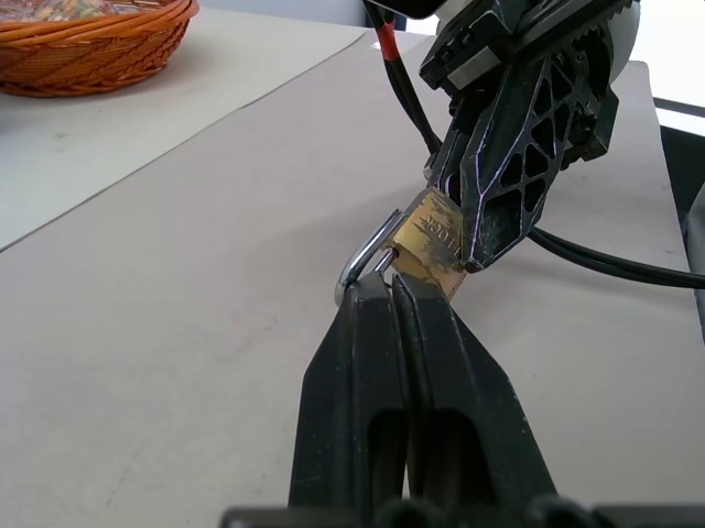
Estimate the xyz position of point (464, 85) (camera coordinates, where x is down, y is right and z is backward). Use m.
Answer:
(-0.061, 0.038, -0.144)

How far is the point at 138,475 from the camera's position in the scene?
0.500ft

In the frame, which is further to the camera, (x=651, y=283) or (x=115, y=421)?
(x=651, y=283)

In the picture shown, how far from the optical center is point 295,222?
271mm

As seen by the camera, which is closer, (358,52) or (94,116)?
(94,116)

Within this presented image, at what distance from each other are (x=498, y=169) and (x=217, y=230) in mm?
193

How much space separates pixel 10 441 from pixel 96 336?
53mm

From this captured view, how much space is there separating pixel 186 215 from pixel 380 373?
243 mm

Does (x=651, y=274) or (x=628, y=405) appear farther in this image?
(x=651, y=274)

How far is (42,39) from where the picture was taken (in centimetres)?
35.9

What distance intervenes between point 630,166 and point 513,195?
0.290 metres

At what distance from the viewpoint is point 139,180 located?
1.010ft

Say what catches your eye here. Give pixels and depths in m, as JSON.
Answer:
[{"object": "shackle", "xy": [364, 255], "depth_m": 0.118}]

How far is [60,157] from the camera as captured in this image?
0.333 meters

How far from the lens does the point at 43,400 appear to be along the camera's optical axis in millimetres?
175

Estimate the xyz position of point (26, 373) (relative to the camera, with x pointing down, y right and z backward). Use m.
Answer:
(0.047, -0.140, -0.184)

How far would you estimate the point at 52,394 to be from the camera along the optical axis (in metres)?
0.177

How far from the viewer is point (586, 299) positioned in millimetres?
219
